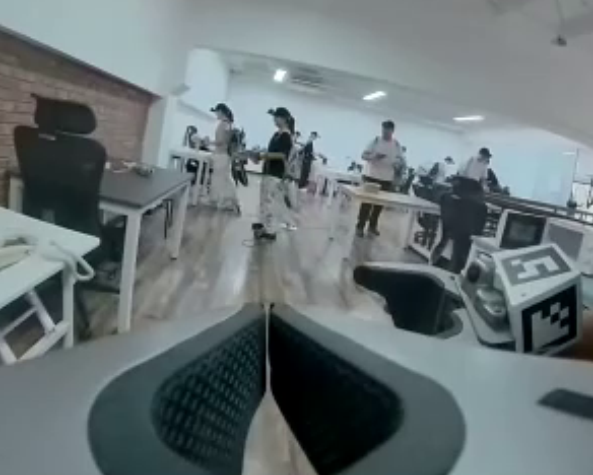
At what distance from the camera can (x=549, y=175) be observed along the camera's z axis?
16.361 ft

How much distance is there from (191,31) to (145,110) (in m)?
1.099

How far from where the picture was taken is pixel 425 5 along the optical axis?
3.057m

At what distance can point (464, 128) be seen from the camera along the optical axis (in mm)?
4687

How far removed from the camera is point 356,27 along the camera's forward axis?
3.066 m

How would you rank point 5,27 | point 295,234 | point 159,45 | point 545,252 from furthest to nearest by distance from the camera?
point 295,234 → point 159,45 → point 5,27 → point 545,252

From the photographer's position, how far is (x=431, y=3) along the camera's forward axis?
305.5 centimetres

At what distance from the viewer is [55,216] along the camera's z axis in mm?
1222

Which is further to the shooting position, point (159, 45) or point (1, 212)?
point (159, 45)

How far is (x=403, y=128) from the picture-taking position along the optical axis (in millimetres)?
4667

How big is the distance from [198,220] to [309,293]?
1.851 meters

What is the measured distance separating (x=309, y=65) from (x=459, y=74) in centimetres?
203.5

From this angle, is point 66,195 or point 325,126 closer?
point 66,195

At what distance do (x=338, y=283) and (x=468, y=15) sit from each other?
3.834 meters

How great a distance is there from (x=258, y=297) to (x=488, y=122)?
4.858 meters

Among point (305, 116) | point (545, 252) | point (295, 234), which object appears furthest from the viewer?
point (305, 116)

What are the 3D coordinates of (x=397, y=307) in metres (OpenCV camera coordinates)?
(0.111, 0.080, 0.346)

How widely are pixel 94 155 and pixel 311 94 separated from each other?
158.20 inches

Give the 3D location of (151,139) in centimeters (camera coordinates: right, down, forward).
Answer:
(-168.0, -108.1, 316.0)

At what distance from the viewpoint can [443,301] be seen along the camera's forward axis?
12.01 inches

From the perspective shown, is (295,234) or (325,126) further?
(325,126)

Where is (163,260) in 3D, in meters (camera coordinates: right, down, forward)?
(-1.114, 0.233, 2.510)

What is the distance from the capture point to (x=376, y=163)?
4.198 meters
